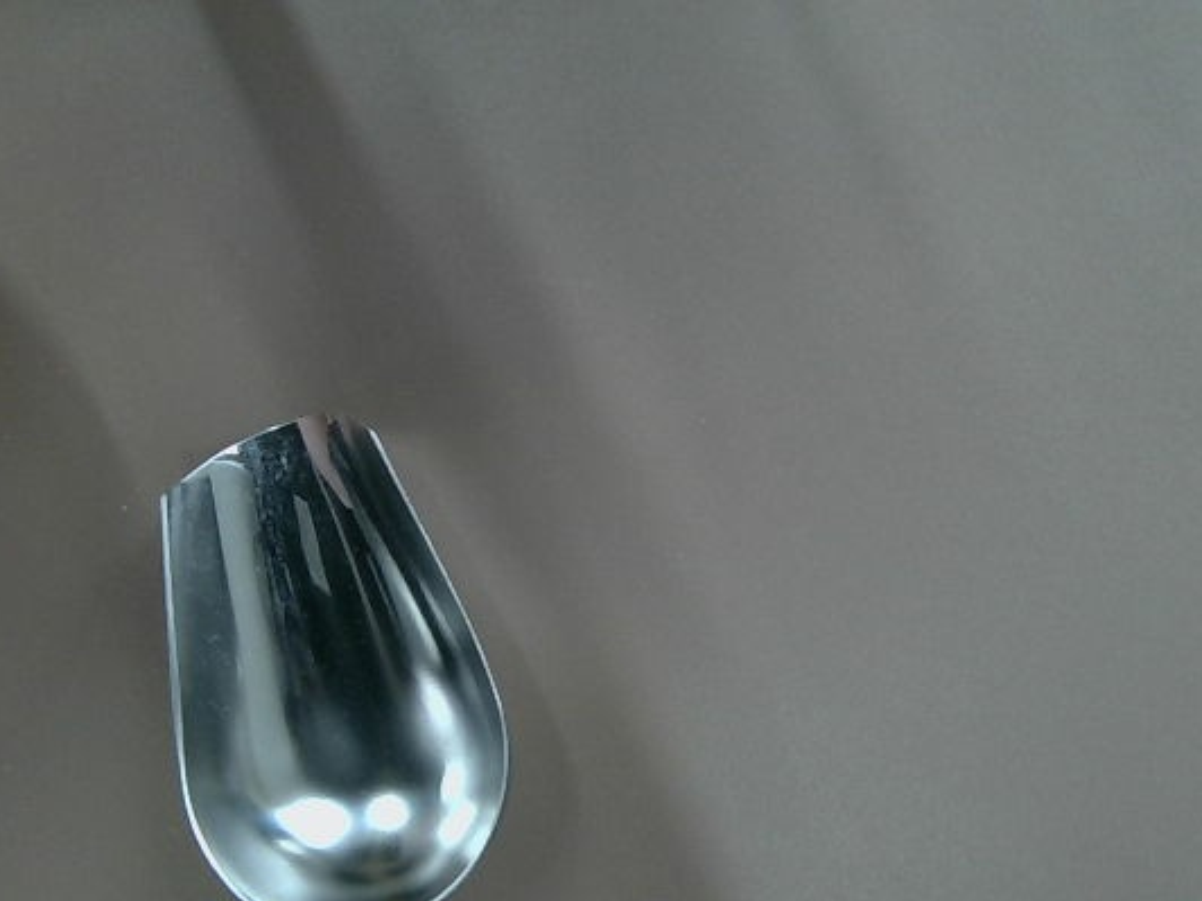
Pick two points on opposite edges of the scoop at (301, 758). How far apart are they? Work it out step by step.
True span ≈ 9.6 cm
Edges: (180, 769), (506, 740)
Span in pixels = √((506 − 180)² + (769 − 740)²) = 327 px
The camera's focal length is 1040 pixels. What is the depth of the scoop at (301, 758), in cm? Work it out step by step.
Distance from the camera = focal length × true span / span in pixels = 1040 × 9.6 / 327 = 30.5 cm
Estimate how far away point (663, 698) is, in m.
0.315
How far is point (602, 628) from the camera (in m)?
0.315
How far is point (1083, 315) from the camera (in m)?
0.285
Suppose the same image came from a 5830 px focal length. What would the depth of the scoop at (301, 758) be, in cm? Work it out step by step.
Distance from the camera = focal length × true span / span in pixels = 5830 × 9.6 / 327 = 171.2 cm
